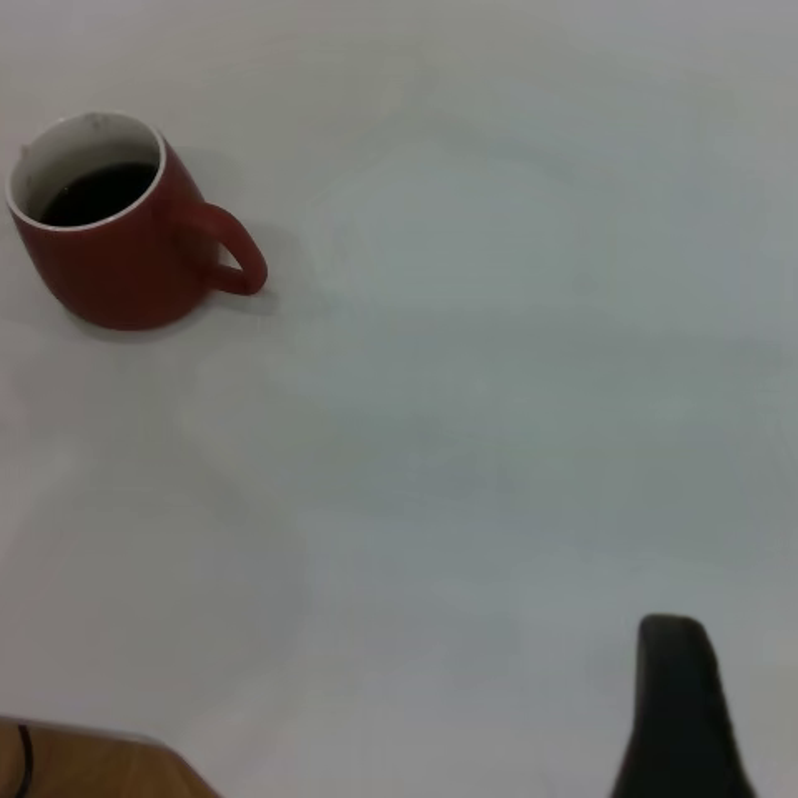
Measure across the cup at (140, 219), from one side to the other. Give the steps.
Actual size ≈ 10.0 cm
Edge pixels: (55, 296), (190, 176)
Apparent size = √((190 - 55)² + (296 - 176)²) = 181 px
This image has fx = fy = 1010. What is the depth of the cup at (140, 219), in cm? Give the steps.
Distance from the camera = focal length × actual size / apparent size = 1010 × 10.0 / 181 = 55.8 cm
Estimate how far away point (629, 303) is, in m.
0.59
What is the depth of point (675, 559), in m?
0.51
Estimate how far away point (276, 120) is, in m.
0.66
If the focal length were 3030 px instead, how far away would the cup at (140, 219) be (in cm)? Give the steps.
Distance from the camera = focal length × actual size / apparent size = 3030 × 10.0 / 181 = 167.4 cm
